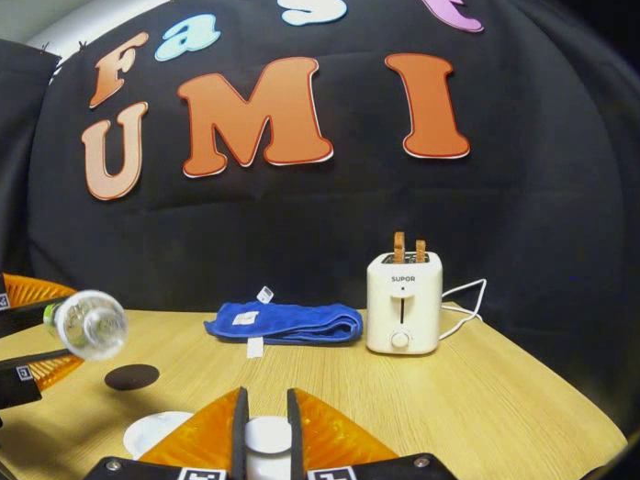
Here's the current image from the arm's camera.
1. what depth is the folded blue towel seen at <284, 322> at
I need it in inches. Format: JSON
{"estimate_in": 21.9}
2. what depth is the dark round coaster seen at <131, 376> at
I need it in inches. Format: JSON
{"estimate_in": 13.8}
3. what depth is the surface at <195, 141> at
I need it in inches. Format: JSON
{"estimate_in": 25.1}
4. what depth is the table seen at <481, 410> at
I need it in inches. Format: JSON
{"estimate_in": 9.9}
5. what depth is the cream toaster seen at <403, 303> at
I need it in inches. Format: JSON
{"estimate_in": 16.7}
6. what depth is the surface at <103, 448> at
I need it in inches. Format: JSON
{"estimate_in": 6.7}
